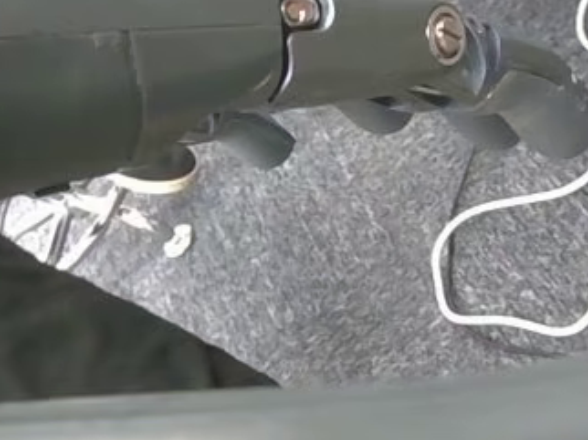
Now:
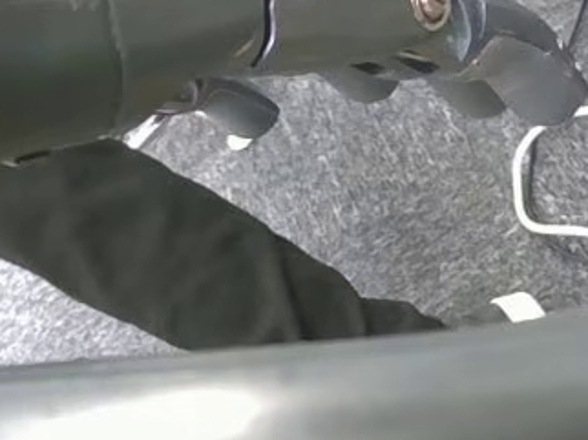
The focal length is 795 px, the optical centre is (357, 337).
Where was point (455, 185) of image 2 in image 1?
[381, 281]
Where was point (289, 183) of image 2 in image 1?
[225, 286]
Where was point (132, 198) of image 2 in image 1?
[62, 320]
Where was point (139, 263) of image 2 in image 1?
[74, 383]
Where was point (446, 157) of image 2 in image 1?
[371, 255]
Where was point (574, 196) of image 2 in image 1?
[491, 286]
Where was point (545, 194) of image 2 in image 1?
[464, 285]
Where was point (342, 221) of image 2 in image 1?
[277, 321]
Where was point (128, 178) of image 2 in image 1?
[58, 301]
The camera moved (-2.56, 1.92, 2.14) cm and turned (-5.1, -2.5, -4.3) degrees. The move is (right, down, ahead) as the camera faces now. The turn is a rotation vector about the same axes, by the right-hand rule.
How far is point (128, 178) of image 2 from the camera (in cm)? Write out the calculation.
In image 1: (58, 301)
Lens distortion: small
Corrected for the turn = (58, 301) rotated by (5.1, 2.5, 4.3) degrees = (101, 210)
Parallax in y = 210 - 178 = 32 px
Pixels from centre = 210 - 337 = -127 px
Depth = (focal length · move down - pixels from centre · move ahead) / parallax = (795 · 1.92 - (-127) · 2.14) / 32 = (1526.4 - (-271.78)) / 32 = 1798.18 / 32 = 56.2 cm
